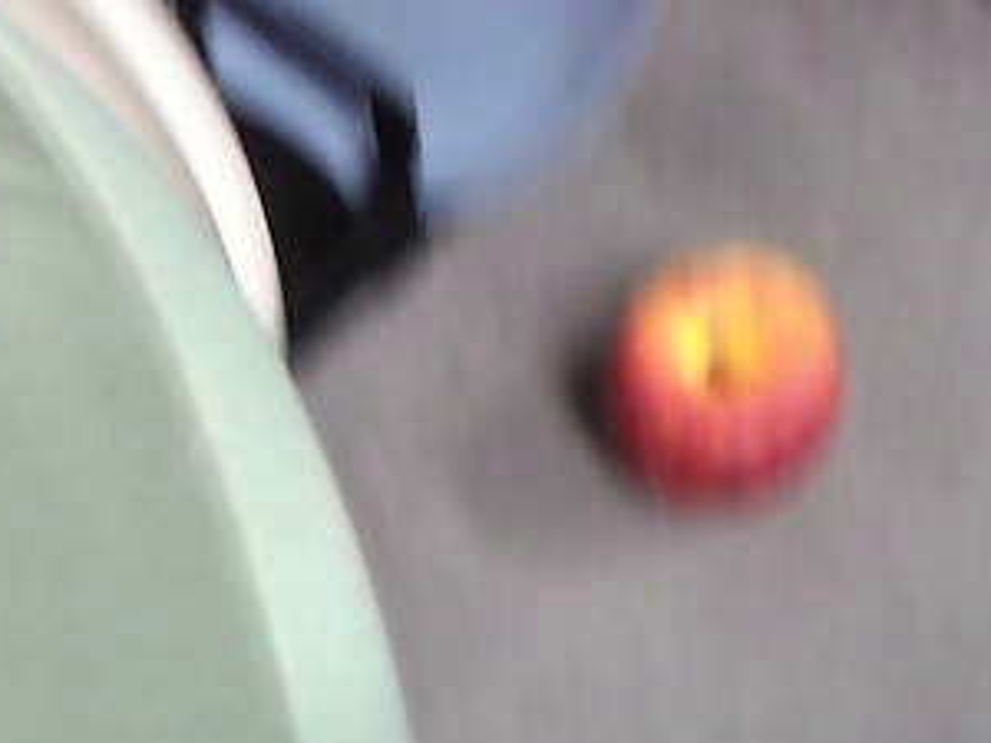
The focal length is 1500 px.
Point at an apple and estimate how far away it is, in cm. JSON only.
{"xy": [721, 391], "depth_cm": 44.5}
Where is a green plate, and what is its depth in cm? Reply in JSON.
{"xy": [1, 688], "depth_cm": 18.5}
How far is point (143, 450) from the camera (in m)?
0.15
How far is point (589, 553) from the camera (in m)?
0.48
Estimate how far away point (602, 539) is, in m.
0.48
